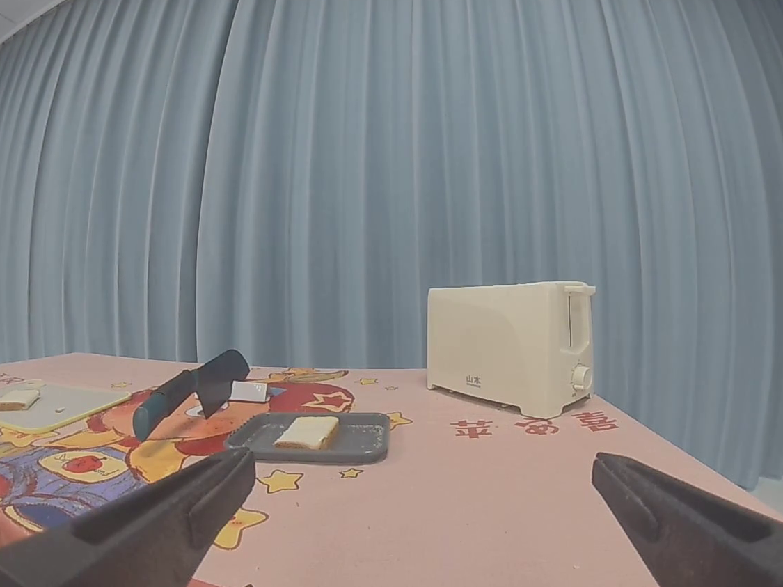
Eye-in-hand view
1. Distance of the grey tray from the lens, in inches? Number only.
14.0
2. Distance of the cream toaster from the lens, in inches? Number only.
16.5
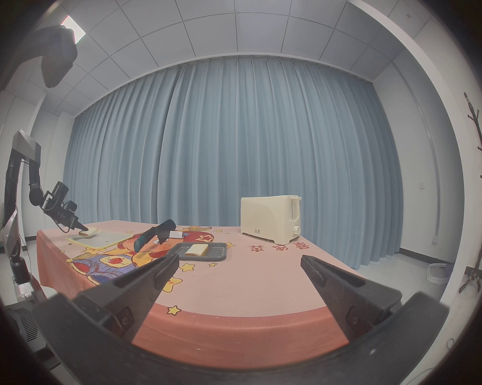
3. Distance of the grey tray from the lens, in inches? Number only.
13.0
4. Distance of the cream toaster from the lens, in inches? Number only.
16.5
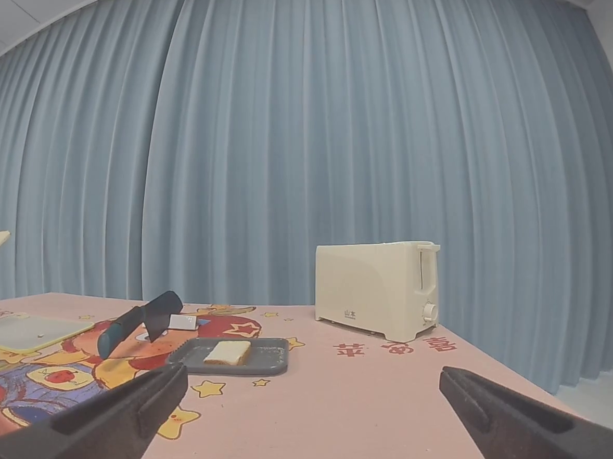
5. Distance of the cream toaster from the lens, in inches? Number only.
16.8
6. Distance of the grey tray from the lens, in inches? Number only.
14.3
